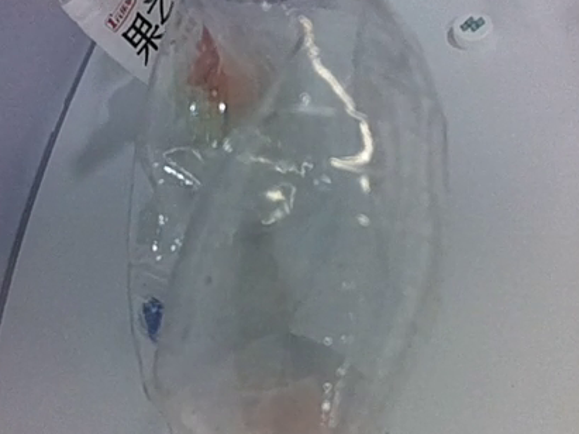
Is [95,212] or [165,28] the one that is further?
[95,212]

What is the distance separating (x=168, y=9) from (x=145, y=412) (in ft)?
0.896

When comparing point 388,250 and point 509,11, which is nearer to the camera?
point 388,250

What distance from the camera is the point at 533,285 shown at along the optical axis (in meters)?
0.231

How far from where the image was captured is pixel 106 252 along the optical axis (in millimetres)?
395

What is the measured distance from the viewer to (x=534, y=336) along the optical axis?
0.220 metres

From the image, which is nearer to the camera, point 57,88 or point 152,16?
point 152,16

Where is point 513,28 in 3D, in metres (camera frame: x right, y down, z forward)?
(0.159, -0.136, 0.299)

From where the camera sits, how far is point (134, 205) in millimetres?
398

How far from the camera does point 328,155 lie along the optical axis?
1.056 ft

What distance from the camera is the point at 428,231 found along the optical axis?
0.890 ft

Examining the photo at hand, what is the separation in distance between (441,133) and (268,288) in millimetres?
150

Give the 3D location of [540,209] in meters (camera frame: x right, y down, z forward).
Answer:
(0.141, -0.006, 0.245)

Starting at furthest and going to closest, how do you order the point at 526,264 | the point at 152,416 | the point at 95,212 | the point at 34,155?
1. the point at 34,155
2. the point at 95,212
3. the point at 152,416
4. the point at 526,264

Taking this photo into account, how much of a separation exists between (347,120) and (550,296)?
0.176m

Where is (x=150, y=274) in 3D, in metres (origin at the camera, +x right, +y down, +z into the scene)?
(-0.108, 0.044, 0.358)

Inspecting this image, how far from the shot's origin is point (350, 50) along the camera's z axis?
347mm

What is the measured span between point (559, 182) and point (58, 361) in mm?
408

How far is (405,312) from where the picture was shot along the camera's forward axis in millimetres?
258

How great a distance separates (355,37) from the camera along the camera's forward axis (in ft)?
1.154

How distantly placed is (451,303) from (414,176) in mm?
84

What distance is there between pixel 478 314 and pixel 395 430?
76 millimetres

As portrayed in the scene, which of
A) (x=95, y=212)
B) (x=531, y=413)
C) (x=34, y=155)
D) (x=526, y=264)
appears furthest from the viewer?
(x=34, y=155)
